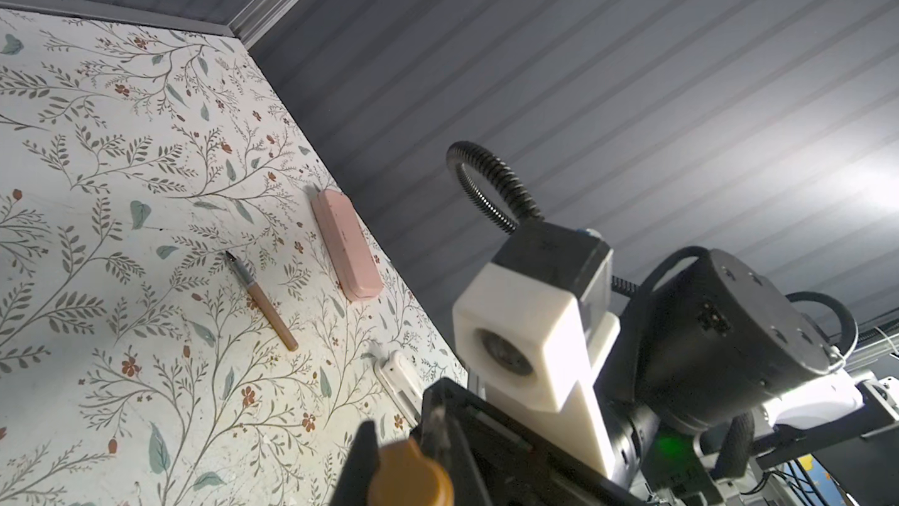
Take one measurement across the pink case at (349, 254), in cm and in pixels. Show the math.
Physical size ≈ 16.5 cm
Opposite edges: (325, 190), (367, 299)
Size in pixels = √((367 - 325)² + (299 - 190)²) = 117 px
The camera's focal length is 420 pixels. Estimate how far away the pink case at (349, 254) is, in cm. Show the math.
Distance from the camera = focal length × physical size / size in pixels = 420 × 16.5 / 117 = 59.2 cm
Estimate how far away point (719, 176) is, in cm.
68.5
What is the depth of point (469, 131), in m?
0.744
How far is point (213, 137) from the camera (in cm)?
52.4
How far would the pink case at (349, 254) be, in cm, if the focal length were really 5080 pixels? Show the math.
Distance from the camera = focal length × physical size / size in pixels = 5080 × 16.5 / 117 = 716.4 cm
